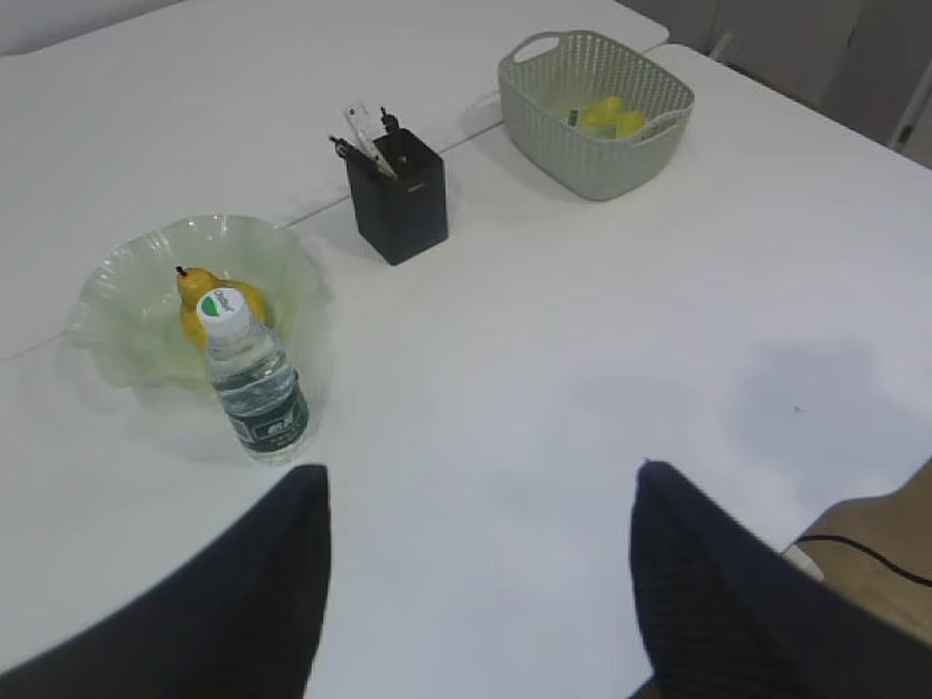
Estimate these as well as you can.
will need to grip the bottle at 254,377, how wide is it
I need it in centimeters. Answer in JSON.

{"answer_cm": 5.6}

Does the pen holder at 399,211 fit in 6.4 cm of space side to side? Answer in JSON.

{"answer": false}

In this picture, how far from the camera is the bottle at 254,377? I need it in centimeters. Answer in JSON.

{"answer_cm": 51.2}

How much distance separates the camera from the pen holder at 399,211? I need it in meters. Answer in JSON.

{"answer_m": 0.699}

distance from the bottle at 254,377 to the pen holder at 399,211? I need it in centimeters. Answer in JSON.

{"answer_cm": 25.4}

